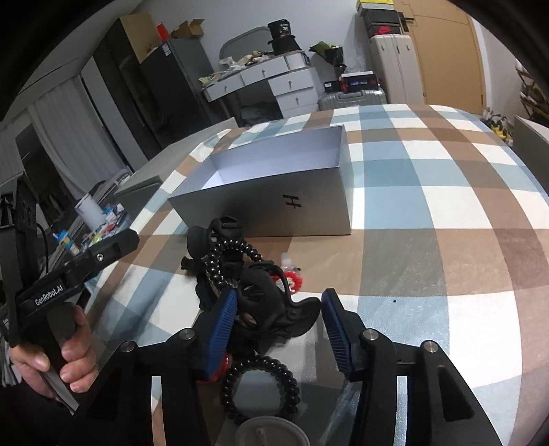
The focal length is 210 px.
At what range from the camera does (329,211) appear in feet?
0.515

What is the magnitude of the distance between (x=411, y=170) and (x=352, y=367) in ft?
0.733

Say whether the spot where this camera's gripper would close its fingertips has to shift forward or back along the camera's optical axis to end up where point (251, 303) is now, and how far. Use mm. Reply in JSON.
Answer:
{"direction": "back", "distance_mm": 18}

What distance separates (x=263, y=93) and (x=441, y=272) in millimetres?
2201

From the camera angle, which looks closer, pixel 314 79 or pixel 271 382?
pixel 271 382

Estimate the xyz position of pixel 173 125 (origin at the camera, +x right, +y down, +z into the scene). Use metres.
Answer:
(-1.137, -1.205, 1.813)

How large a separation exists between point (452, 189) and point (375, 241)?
114 millimetres

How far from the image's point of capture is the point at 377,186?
0.201 metres

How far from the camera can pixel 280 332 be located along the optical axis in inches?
4.33

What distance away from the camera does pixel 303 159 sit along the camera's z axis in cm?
23.1

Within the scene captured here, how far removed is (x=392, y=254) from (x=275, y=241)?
10.3 cm

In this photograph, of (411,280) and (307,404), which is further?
(411,280)

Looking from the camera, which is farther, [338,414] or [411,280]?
[411,280]

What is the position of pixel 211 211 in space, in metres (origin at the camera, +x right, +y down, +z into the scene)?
(-0.067, -0.026, 0.200)

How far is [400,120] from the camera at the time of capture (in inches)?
12.22

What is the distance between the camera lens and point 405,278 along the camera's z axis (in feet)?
0.410

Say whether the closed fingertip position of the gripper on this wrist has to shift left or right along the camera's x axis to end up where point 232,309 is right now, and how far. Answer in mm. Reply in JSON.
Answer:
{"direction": "left", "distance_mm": 26}

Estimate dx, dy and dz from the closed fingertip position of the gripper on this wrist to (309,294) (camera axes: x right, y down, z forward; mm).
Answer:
(20, 3, 16)

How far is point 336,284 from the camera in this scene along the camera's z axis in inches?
5.65

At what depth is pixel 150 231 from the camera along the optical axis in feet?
1.044

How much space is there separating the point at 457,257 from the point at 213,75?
2.266 m

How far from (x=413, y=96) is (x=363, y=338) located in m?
1.692

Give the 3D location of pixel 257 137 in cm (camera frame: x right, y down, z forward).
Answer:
(-5.4, -24.5, 47.2)

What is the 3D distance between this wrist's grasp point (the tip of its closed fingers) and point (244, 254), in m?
0.067

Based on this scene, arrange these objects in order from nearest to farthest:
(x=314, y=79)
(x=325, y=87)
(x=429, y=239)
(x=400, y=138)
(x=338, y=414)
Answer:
(x=338, y=414)
(x=429, y=239)
(x=400, y=138)
(x=325, y=87)
(x=314, y=79)

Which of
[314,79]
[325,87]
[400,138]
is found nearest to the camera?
[400,138]

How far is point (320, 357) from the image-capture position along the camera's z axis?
0.365ft
